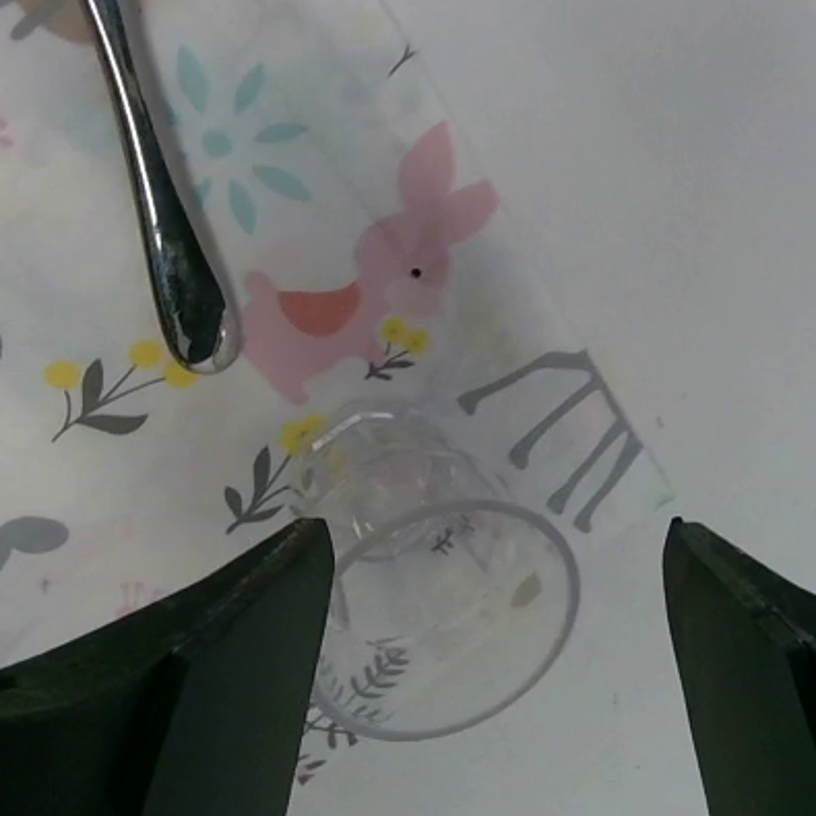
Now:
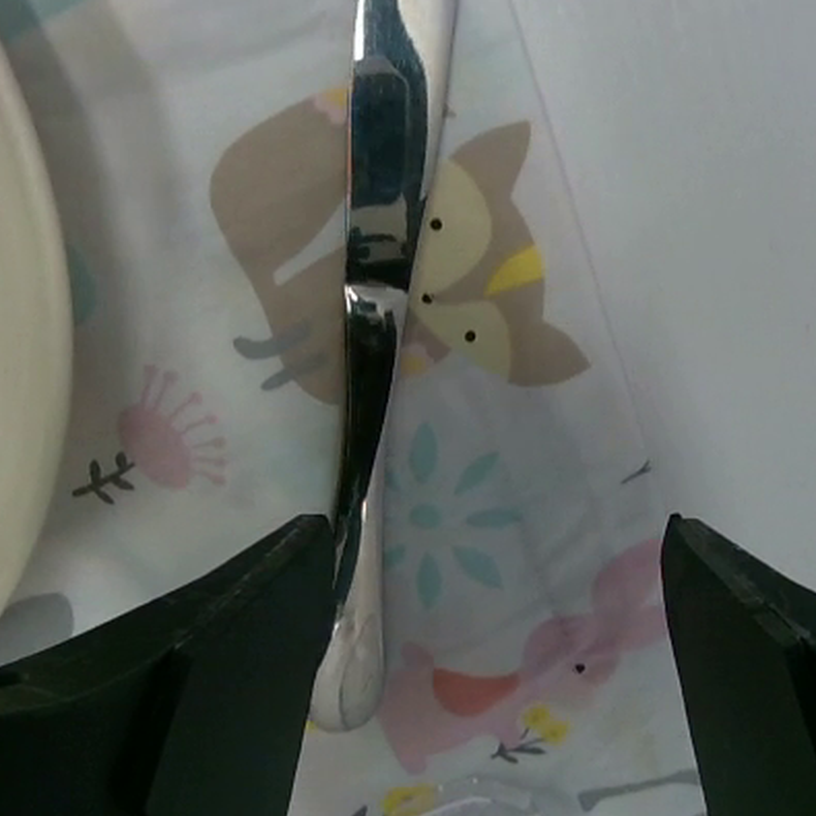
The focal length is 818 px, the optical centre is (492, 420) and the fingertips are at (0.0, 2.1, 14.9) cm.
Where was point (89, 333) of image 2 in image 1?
out of view
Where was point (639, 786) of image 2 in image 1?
[509, 379]
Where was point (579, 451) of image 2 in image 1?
[337, 46]
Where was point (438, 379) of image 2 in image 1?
out of view
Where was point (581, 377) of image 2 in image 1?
out of view
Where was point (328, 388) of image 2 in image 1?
[76, 28]
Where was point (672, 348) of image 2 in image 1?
out of view
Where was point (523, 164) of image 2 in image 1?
out of view
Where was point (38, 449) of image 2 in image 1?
out of view
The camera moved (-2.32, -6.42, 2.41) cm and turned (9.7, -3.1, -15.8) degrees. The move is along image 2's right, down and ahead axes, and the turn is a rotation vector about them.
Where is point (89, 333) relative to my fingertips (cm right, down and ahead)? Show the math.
Same point in image 1: out of view, so can't triangulate
Depth ≈ 14.4 cm
Right of the camera = (x - centre x) · depth / focal length = (89 - 492) · 14.4 / 818 = -7.1 cm
Down from the camera = (y - centre y) · depth / focal length = (333 - 420) · 14.4 / 818 = -1.5 cm
From the fingertips = (right, down, depth) - fingertips = (-7.1, -1.5, 14.4) - (0.0, 2.1, 14.9) = (-7.1, -3.6, -0.5) cm
Is that point where the fingertips would close? no
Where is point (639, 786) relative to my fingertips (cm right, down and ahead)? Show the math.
Same point in image 1: (509, 379)
Lens distortion: small
With the camera's turn undone = (509, 379) rotated by (-9.7, 3.1, 15.8) degrees = (545, 529)
Shift in y = 529 - 786 = -257 px
Pixels from centre = 529 - 420 = 109 px
Depth = (focal length · move down - pixels from centre · move ahead) / shift = (818 · (-6.42) - 109 · 2.41) / (-257) = (-5251.56 - 262.69) / (-257) = -5514.25 / (-257) = 21.5 cm
Right of the camera = (x - centre x) · depth / focal length = (639 - 492) · 21.5 / 818 = 3.9 cm
Down from the camera = (y - centre y) · depth / focal length = (786 - 420) · 21.5 / 818 = 9.6 cm
From the fingertips = (right, down, depth) - fingertips = (3.9, 9.6, 21.5) - (0.0, 2.1, 14.9) = (3.9, 7.5, 6.6) cm
Is that point where the fingertips would close? no
